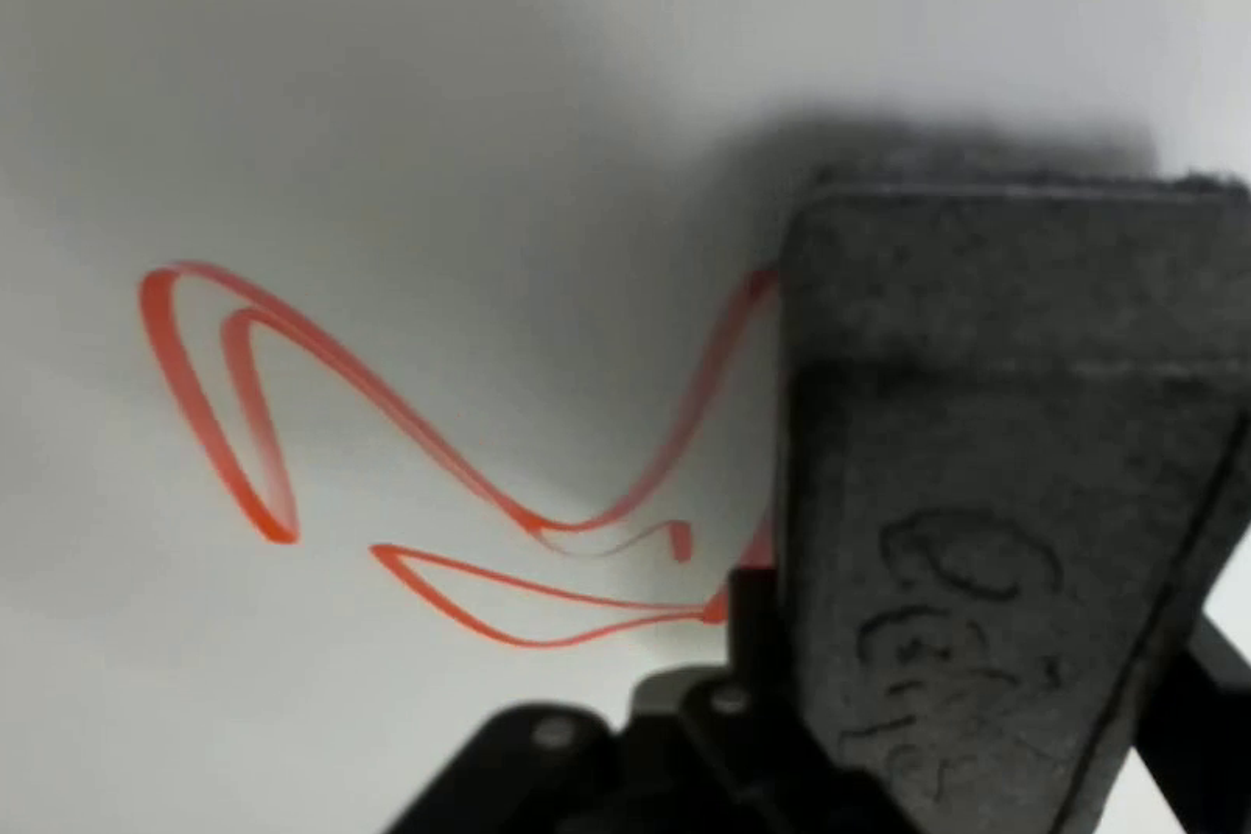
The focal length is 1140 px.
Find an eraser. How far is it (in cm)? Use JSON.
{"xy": [1041, 461], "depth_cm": 10.8}
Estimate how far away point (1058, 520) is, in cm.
11.5
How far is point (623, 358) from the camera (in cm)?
16.5
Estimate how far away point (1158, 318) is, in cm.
10.4
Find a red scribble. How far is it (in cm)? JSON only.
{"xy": [403, 411], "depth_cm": 17.8}
